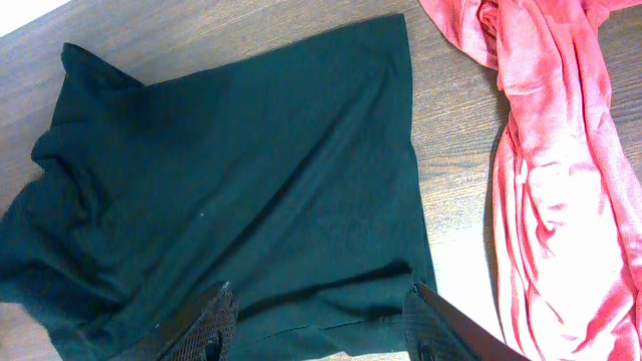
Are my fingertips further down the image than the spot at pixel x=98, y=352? No.
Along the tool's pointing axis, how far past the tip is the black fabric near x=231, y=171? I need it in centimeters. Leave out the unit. 32.1
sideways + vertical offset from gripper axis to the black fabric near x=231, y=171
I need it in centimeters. 11.6 left; 9.7 down
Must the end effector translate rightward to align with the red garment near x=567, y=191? Yes.
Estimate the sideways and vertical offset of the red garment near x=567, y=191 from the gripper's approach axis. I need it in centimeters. 24.7 right; 7.2 down
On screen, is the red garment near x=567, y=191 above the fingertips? Yes.
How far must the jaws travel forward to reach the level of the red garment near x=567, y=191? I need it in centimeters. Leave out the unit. 21.8
